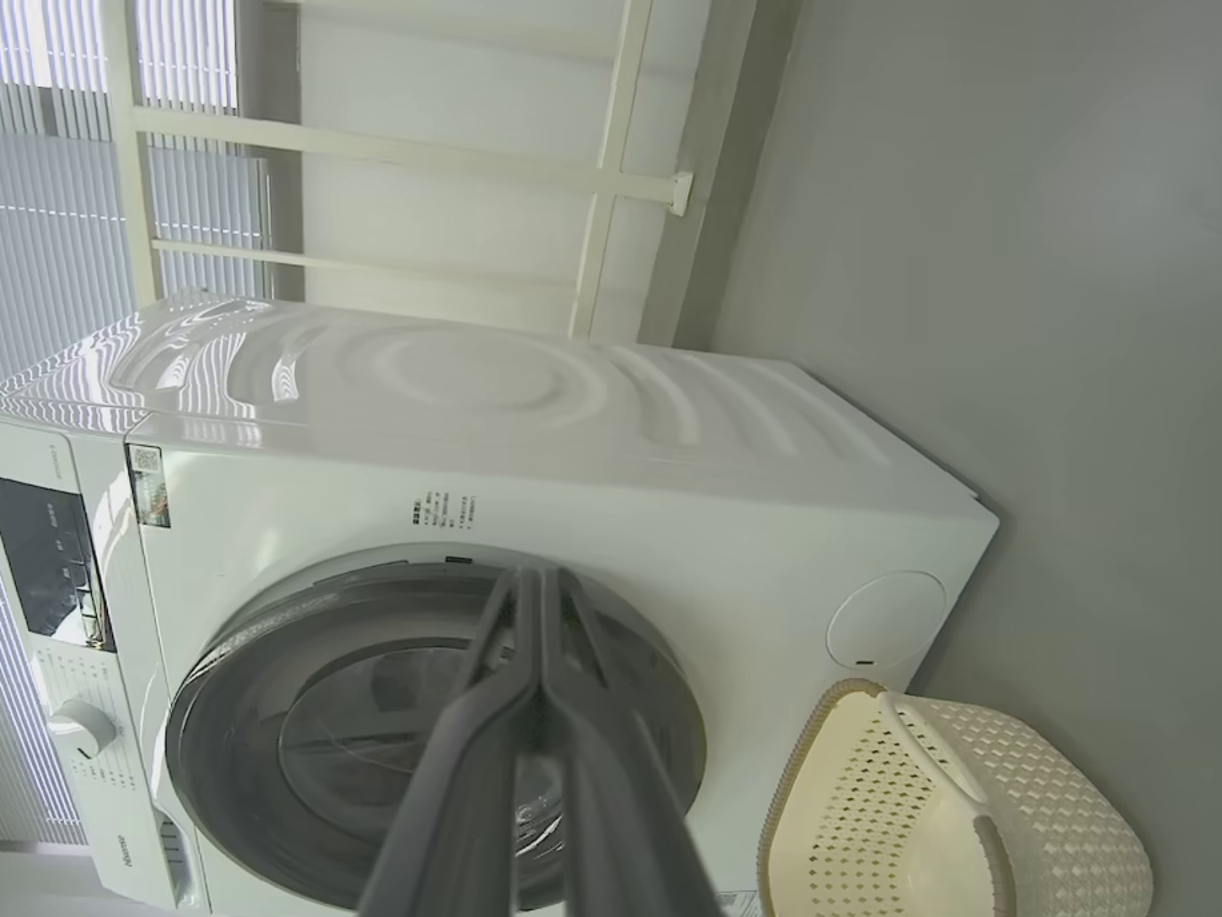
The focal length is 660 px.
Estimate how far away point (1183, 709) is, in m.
0.37
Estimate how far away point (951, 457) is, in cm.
58.3
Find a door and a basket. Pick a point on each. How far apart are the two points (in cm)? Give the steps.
Door: at (239, 696), depth: about 50.2 cm
Basket: at (1066, 856), depth: about 35.4 cm
Offset in the image plane: about 52.6 cm
Depth offset = 50.2 - 35.4 = 14.8 cm
Straight-line distance = sqrt(offset in the image plane^2 + depth offset^2) = sqrt(52.6^2 + 14.8^2) = 54.6 cm
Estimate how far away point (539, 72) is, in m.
1.04
